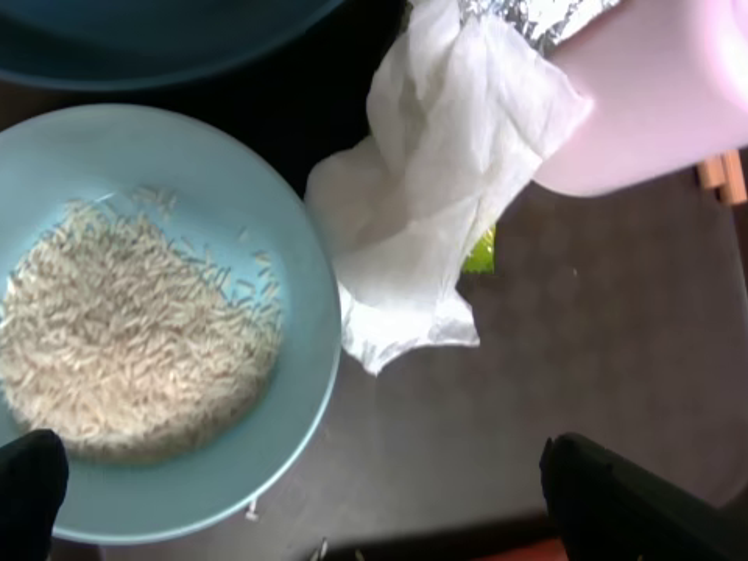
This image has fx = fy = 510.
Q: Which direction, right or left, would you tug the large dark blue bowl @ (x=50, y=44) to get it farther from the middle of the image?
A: Left
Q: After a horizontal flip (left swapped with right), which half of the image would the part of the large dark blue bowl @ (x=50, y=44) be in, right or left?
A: Right
